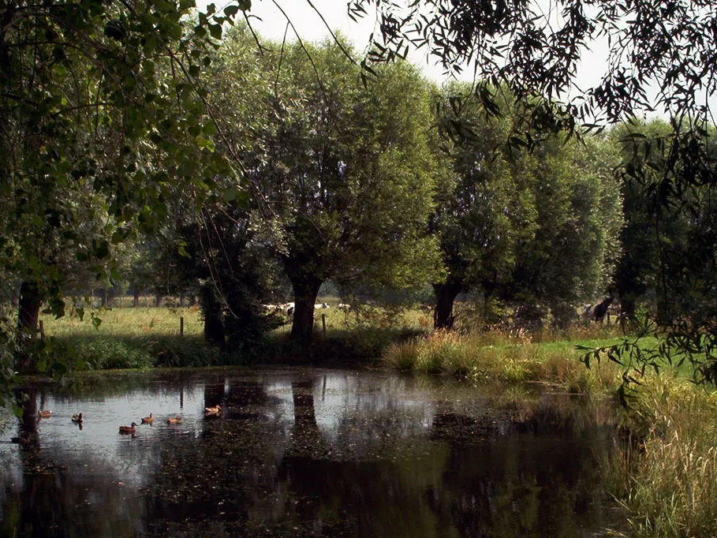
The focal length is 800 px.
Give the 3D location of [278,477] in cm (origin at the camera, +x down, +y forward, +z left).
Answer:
(244, 931, 94)

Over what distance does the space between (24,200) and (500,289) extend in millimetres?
22809

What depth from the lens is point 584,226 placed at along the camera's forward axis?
2597 cm

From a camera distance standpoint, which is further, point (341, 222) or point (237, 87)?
point (341, 222)

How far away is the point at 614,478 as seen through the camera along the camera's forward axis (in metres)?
8.55

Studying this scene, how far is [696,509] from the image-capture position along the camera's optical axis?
266 inches

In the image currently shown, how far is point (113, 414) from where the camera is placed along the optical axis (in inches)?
525

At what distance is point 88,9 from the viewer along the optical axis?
334 centimetres

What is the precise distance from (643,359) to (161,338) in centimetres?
1857

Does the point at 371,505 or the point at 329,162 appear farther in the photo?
the point at 329,162

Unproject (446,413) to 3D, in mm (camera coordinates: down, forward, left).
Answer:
(2434, 13461, -1485)

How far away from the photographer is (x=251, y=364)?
2117 cm

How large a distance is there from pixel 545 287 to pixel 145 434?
1690 cm

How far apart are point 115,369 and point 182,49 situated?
17438 mm

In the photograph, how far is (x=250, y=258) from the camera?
20103 millimetres

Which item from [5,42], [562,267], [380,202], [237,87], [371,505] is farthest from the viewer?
[562,267]

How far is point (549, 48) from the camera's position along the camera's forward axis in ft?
16.0

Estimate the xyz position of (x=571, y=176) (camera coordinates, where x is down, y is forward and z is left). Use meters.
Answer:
(-3.00, 25.88, -6.89)

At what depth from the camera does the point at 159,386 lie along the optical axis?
16.9m

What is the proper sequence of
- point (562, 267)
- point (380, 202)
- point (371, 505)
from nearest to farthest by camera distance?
point (371, 505) < point (380, 202) < point (562, 267)

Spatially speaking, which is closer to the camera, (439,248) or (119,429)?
(119,429)

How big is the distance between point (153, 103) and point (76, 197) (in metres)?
5.31

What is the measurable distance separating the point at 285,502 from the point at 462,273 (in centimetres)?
1678
